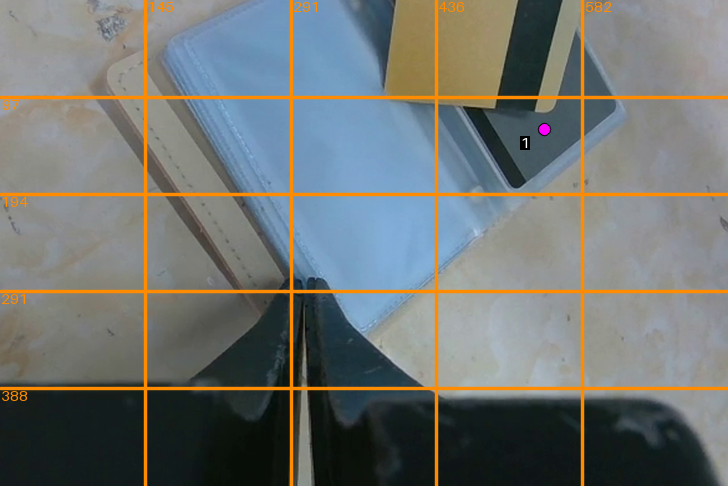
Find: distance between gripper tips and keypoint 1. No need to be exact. 96 millimetres
